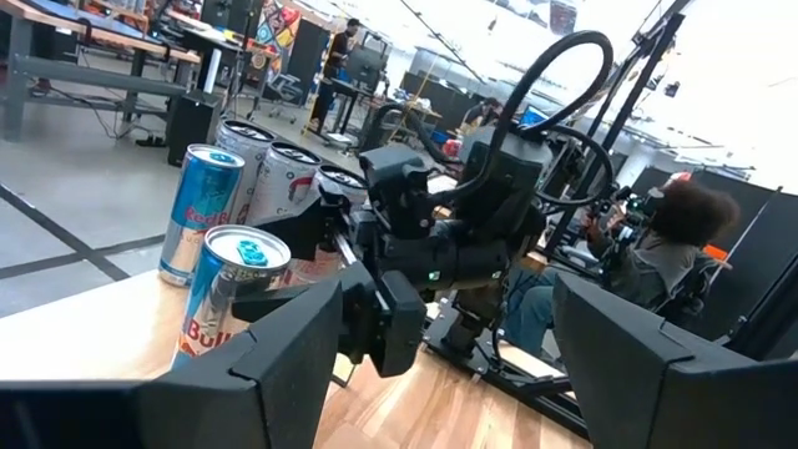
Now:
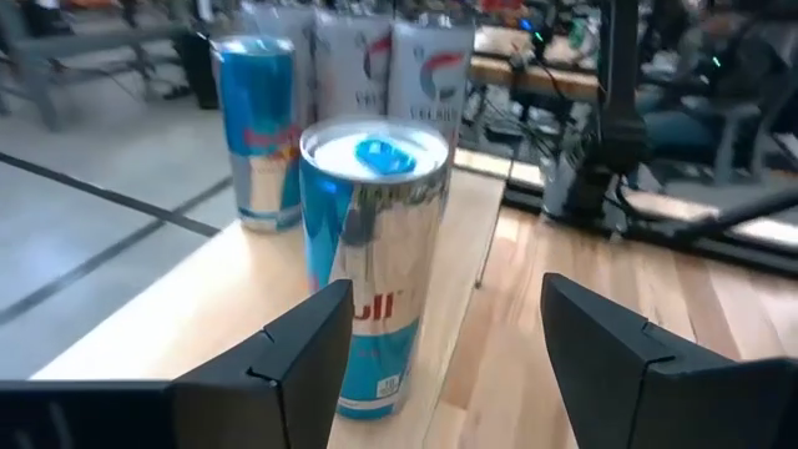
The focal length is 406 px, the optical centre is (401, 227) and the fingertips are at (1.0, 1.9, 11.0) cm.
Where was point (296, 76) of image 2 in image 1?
[238, 184]
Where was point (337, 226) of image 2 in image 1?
[212, 286]
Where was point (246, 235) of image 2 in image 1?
[159, 283]
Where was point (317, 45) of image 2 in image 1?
[262, 167]
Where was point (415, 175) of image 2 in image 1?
[262, 267]
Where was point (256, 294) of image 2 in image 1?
[146, 328]
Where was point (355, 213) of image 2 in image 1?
[224, 283]
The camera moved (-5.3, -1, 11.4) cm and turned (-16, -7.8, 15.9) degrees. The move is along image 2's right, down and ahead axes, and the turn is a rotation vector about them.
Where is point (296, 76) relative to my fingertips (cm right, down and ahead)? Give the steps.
Match in image 1: (238, 184)
Lens distortion: small
Without the rotation = (238, 184) rotated by (16, 7.8, -15.9) degrees = (271, 110)
Disparity in y = 110 − 76 = 34 px
Pixels from centre = 110 − 227 = -117 px
Depth = (focal length × move down − pixels from centre × move ahead) / disparity = (406 × (-1) − (-117) × 11.4) / 34 = (-406 − (-1333.8)) / 34 = 927.8 / 34 = 27.3 cm
Right of the camera = (x − centre x) × depth / focal length = (296 − 401) × 27.3 / 406 = -7.1 cm
Down from the camera = (y − centre y) × depth / focal length = (76 − 227) × 27.3 / 406 = -10.2 cm
Offset = (right, down, depth) − fingertips = (-7.1, -10.2, 27.3) − (1.0, 1.9, 11.0) = (-8.1, -12.1, 16.3) cm
Would the fingertips close on that exact spot? no
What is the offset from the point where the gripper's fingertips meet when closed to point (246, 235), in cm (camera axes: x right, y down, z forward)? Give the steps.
Match in image 1: (159, 283)
Lens distortion: small, but there's too little parallax to triangulate reliably
Depth ≈ 31.1 cm
Right of the camera = (x − centre x) × depth / focal length = (246 − 401) × 31.1 / 406 = -11.9 cm
Down from the camera = (y − centre y) × depth / focal length = (235 − 227) × 31.1 / 406 = 0.6 cm
Offset = (right, down, depth) − fingertips = (-11.9, 0.6, 31.1) − (1.0, 1.9, 11.0) = (-12.9, -1.3, 20.1) cm
Would the fingertips close on that exact spot? no
